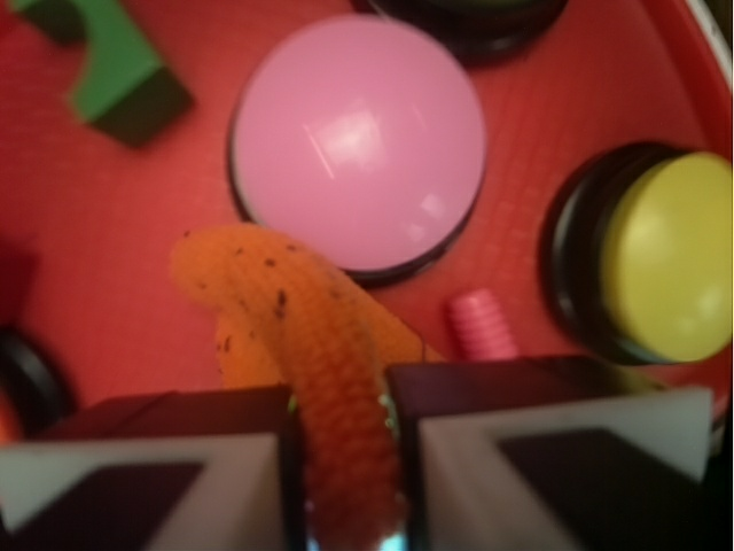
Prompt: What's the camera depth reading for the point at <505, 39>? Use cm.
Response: 12.3

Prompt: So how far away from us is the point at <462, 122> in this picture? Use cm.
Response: 10.2

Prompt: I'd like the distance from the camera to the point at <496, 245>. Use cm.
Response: 14.4

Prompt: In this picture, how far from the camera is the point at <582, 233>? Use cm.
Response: 12.4

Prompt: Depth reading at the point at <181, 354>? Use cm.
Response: 14.3

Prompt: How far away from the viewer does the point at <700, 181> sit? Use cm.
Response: 10.5

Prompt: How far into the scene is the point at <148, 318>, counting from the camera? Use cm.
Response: 14.1

